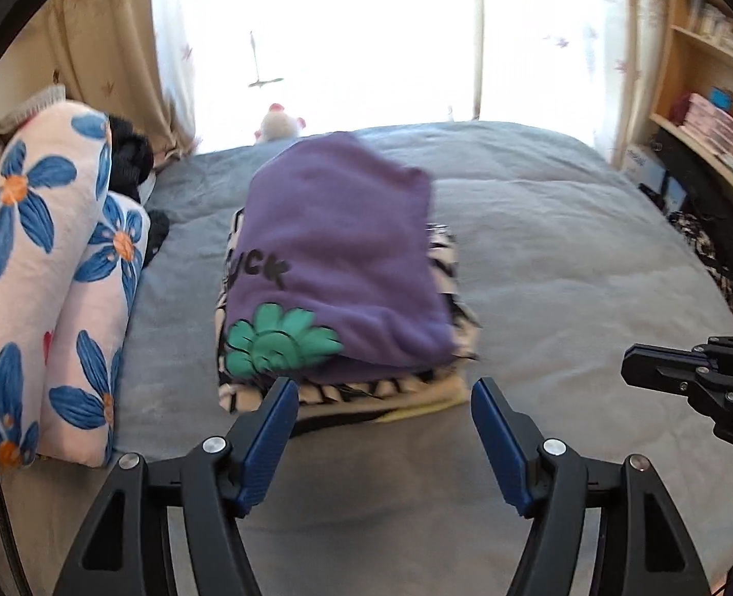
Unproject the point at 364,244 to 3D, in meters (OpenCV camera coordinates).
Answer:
(-0.001, -0.047, 0.274)

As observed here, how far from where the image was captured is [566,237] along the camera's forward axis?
583 millimetres

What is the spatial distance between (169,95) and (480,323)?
112.0cm

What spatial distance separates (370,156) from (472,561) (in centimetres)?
48.6

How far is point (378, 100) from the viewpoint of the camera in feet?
3.103

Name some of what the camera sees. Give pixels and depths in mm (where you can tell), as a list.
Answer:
- folded purple sweatshirt [342, 262]: 257 mm
- grey bed [561, 273]: 528 mm
- dark garment [721, 252]
- plush toy [279, 125]: 952 mm

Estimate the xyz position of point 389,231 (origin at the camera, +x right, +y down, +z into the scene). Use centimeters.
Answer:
(2.2, -6.4, 29.8)

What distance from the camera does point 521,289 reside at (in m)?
0.513

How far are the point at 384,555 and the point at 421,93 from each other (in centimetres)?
120.9

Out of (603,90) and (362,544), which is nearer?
(362,544)

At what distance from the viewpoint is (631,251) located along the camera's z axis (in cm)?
55.4

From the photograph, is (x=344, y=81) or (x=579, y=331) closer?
(x=579, y=331)

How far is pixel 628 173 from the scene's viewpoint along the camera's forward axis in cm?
98.4

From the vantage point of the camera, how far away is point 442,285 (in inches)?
13.38

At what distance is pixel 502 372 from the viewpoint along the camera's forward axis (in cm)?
42.5

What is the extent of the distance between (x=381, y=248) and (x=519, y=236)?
428 mm

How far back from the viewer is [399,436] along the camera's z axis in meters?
0.382

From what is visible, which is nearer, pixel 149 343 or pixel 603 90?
pixel 149 343
